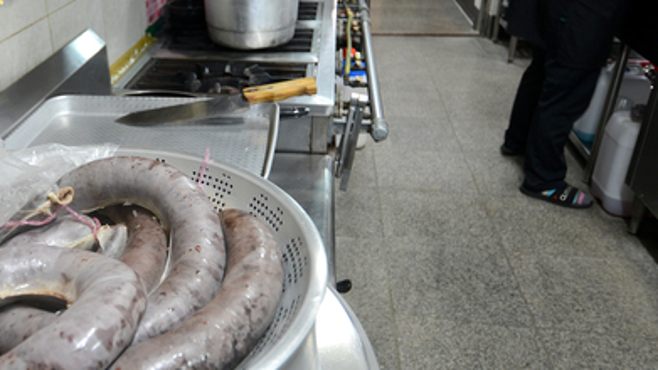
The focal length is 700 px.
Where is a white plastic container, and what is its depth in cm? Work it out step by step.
Position in the image: (616, 163)
Edges: (610, 212), (623, 111)
Span in pixels = √((623 - 610)² + (212 - 111)²) = 102 px
Physical span ≈ 29.6 cm
Depth = focal length × physical span / span in pixels = 700 × 29.6 / 102 = 203.1 cm
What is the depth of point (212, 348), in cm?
62.9
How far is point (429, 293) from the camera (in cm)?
174.0
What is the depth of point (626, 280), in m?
1.776
